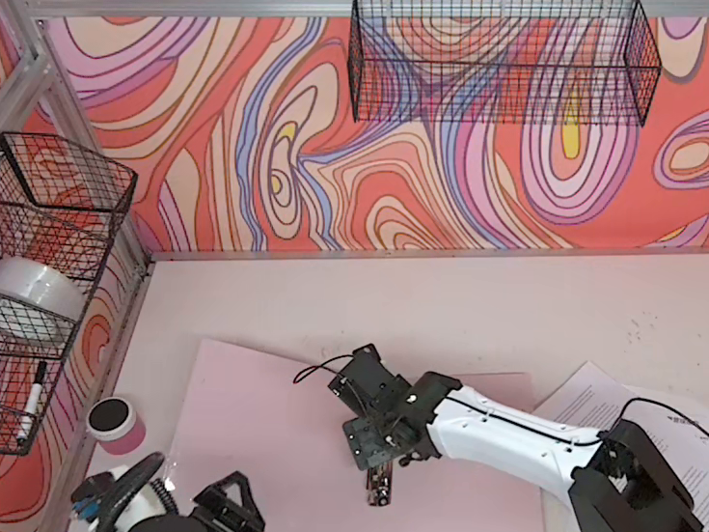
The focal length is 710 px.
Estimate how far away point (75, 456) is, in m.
1.035
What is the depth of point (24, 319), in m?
0.724
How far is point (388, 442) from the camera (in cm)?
74.1
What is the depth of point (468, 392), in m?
0.727
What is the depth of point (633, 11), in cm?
92.1
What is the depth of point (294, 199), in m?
1.194
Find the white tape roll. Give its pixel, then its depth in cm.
(32, 284), 73.4 cm
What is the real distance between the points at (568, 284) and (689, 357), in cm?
25.8
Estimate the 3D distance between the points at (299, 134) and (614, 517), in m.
0.780
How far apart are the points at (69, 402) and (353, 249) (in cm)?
51.4
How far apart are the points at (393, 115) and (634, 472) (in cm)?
67.8
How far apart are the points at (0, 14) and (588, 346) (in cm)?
92.7
